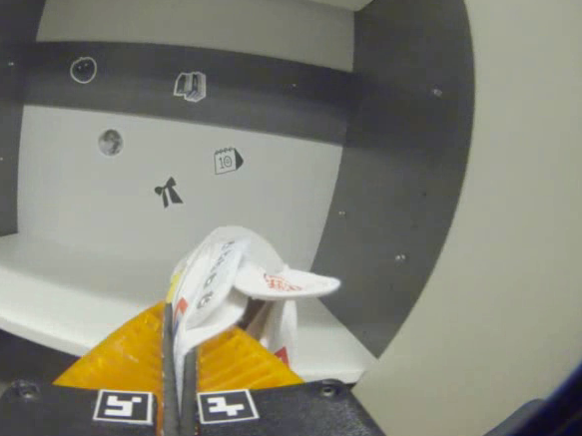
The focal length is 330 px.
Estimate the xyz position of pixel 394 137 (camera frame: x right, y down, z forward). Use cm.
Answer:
(11.3, -8.7, 31.1)

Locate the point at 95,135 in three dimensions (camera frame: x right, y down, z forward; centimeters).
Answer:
(-27.2, -13.3, 37.5)

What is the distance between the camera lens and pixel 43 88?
0.328 m

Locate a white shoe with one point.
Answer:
[236,286]

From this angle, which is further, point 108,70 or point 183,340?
point 108,70

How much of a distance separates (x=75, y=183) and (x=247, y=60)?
1.075 feet

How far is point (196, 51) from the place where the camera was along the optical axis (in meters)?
0.369

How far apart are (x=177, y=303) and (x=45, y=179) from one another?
1.352ft

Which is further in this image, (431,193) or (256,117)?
(256,117)

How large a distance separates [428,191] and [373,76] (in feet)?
0.630

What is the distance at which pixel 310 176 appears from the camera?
1.488 ft

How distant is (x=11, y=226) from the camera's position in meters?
0.366

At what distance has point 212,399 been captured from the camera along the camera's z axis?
0.072 meters

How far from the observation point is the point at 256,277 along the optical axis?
0.148m

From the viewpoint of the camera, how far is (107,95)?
360 mm

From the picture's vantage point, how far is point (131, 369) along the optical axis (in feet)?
0.283

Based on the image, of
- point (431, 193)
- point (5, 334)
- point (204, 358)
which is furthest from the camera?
point (5, 334)

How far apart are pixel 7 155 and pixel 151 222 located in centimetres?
25.6
